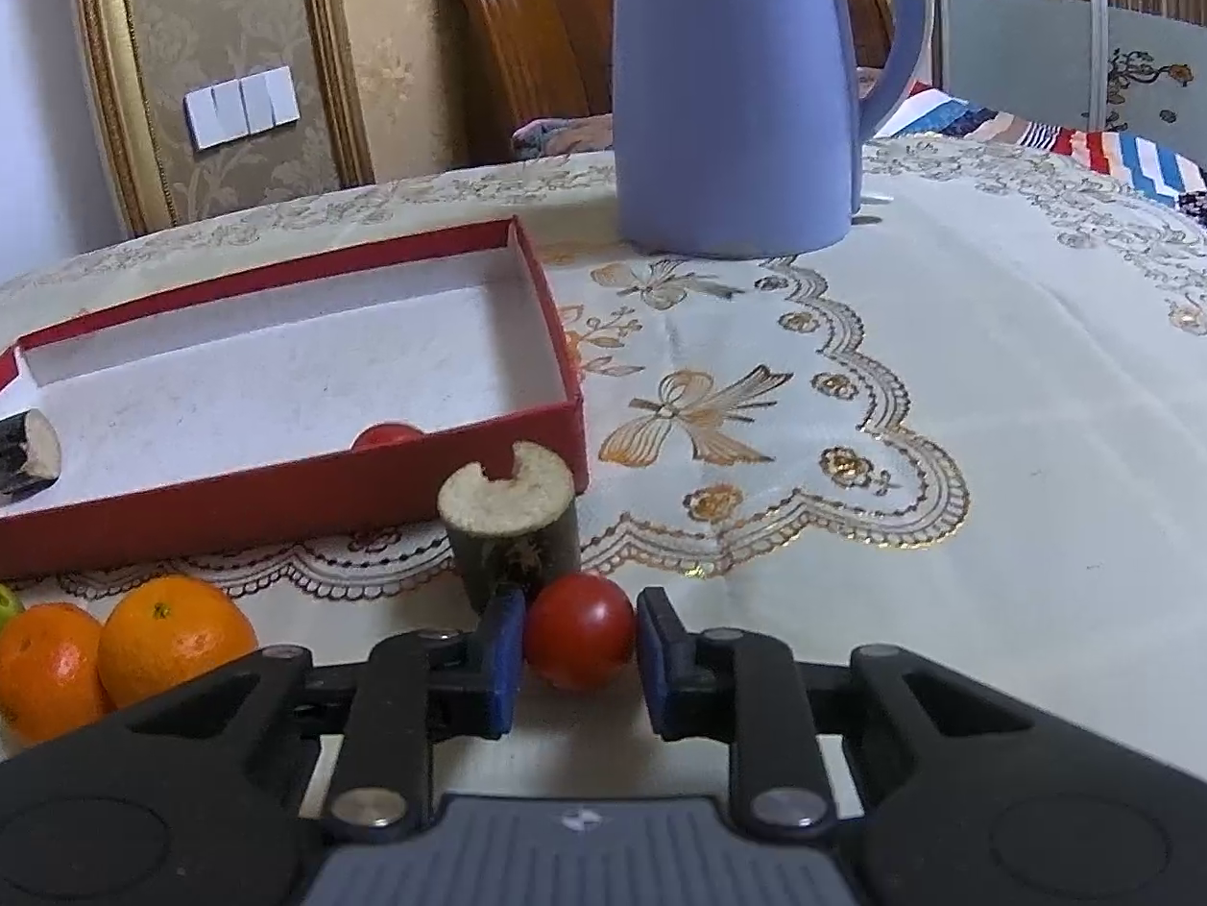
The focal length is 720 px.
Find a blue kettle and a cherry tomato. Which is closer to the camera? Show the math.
Blue kettle: pixel (745, 124), depth ≈ 35.2 cm
Cherry tomato: pixel (394, 436), depth ≈ 21.8 cm
Compare the depths: 21.8 < 35.2
Answer: cherry tomato
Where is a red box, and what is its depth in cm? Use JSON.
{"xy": [206, 414], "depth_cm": 29.2}
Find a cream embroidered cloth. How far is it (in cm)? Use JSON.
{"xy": [1028, 436], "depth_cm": 22.0}
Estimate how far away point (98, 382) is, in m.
0.34
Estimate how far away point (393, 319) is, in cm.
34.5
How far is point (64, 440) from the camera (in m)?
0.29
